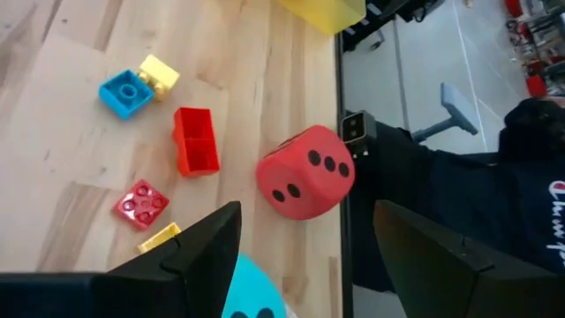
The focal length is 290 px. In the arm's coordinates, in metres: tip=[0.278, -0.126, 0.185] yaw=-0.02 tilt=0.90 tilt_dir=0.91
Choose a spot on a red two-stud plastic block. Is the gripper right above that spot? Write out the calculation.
Red two-stud plastic block: at (142, 203)
Where the gripper would land: (164, 240)
Gap right in the picture ≈ -0.027 m
Gap up in the picture ≈ 0.027 m
Picture right, in the arm's axes = (cos(yaw), sin(yaw)) = (cos(-0.02), sin(-0.02)) = (1.000, -0.020)
Picture up, in the arm's axes = (-sin(yaw), cos(yaw)) = (0.020, 1.000)
Move = gap right × picture right + gap up × picture up = -0.027 × (1.000, -0.020) + 0.027 × (0.020, 1.000) = (-0.026, 0.028) m
Goal = tip + move = (0.278, -0.126) + (-0.026, 0.028) = (0.252, -0.098) m
Distance to move = √((-0.026)² + 0.028²) = 0.038 m
Lined up (within 0.02 m)? 0.038 ≥ 0.02, so no
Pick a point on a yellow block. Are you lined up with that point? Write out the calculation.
Yellow block: at (160, 76)
Where the gripper would land: (164, 240)
Gap right in the picture ≈ -0.032 m
Gap up in the picture ≈ 0.145 m
Picture right, in the arm's axes = (cos(yaw), sin(yaw)) = (cos(-0.02), sin(-0.02)) = (1.000, -0.020)
Picture up, in the arm's axes = (-sin(yaw), cos(yaw)) = (0.020, 1.000)
Move = gap right × picture right + gap up × picture up = -0.032 × (1.000, -0.020) + 0.145 × (0.020, 1.000) = (-0.029, 0.146) m
Goal = tip + move = (0.278, -0.126) + (-0.029, 0.146) = (0.249, 0.020) m
Distance to move = √((-0.029)² + 0.146²) = 0.149 m
Lined up (within 0.02 m)? 0.149 ≥ 0.02, so no
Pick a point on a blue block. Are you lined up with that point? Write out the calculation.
Blue block: at (124, 92)
Where the gripper would land: (164, 240)
Gap right in the picture ≈ -0.057 m
Gap up in the picture ≈ 0.127 m
Picture right, in the arm's axes = (cos(yaw), sin(yaw)) = (cos(-0.02), sin(-0.02)) = (1.000, -0.020)
Picture up, in the arm's axes = (-sin(yaw), cos(yaw)) = (0.020, 1.000)
Move = gap right × picture right + gap up × picture up = -0.057 × (1.000, -0.020) + 0.127 × (0.020, 1.000) = (-0.054, 0.128) m
Goal = tip + move = (0.278, -0.126) + (-0.054, 0.128) = (0.224, 0.002) m
Distance to move = √((-0.054)² + 0.128²) = 0.139 m
Lined up (within 0.02 m)? 0.139 ≥ 0.02, so no
